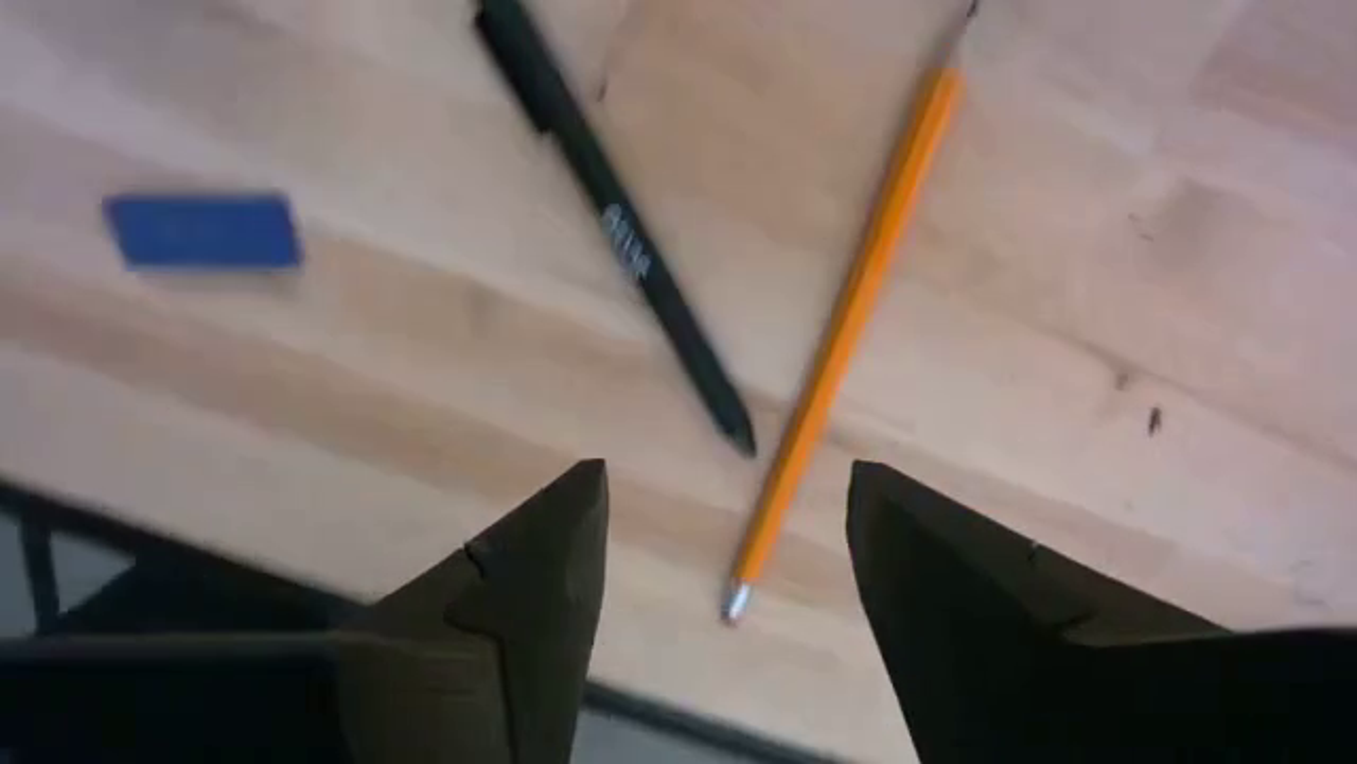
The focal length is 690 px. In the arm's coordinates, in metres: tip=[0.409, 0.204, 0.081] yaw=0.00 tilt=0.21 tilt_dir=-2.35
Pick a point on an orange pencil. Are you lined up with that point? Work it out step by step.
Orange pencil: at (851, 319)
Where the gripper would land: (764, 289)
Offset right in the image ≈ 0.024 m
Offset up in the image ≈ -0.007 m
Image right, in the arm's axes = (cos(yaw), sin(yaw)) = (cos(0.00), sin(0.00)) = (1.000, 0.000)
Image up, in the arm's axes = (-sin(yaw), cos(yaw)) = (0.000, 1.000)
Move = offset right · image right + offset up · image up = 0.024 · (1.000, 0.000) + (-0.007) · (0.000, 1.000) = (0.024, -0.007) m
Target = tip + move = (0.409, 0.204) + (0.024, -0.007) = (0.433, 0.197) m
Length of the move = √(0.024² + (-0.007)²) = 0.025 m
Lined up (within 0.02 m)? 0.025 ≥ 0.02, so no
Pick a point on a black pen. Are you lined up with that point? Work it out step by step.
Black pen: at (615, 234)
Where the gripper would land: (764, 289)
Offset right in the image ≈ -0.037 m
Offset up in the image ≈ 0.016 m
Image right, in the arm's axes = (cos(yaw), sin(yaw)) = (cos(0.00), sin(0.00)) = (1.000, 0.000)
Image up, in the arm's axes = (-sin(yaw), cos(yaw)) = (0.000, 1.000)
Move = offset right · image right + offset up · image up = -0.037 · (1.000, 0.000) + 0.016 · (0.000, 1.000) = (-0.037, 0.016) m
Target = tip + move = (0.409, 0.204) + (-0.037, 0.016) = (0.372, 0.220) m
Length of the move = √((-0.037)² + 0.016²) = 0.040 m
Lined up (within 0.02 m)? 0.040 ≥ 0.02, so no
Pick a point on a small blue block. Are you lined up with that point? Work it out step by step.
Small blue block: at (202, 230)
Where the gripper would land: (764, 289)
Offset right in the image ≈ -0.157 m
Offset up in the image ≈ 0.011 m
Image right, in the arm's axes = (cos(yaw), sin(yaw)) = (cos(0.00), sin(0.00)) = (1.000, 0.000)
Image up, in the arm's axes = (-sin(yaw), cos(yaw)) = (0.000, 1.000)
Move = offset right · image right + offset up · image up = -0.157 · (1.000, 0.000) + 0.011 · (0.000, 1.000) = (-0.157, 0.011) m
Target = tip + move = (0.409, 0.204) + (-0.157, 0.011) = (0.252, 0.215) m
Length of the move = √((-0.157)² + 0.011²) = 0.157 m
Lined up (within 0.02 m)? 0.157 ≥ 0.02, so no
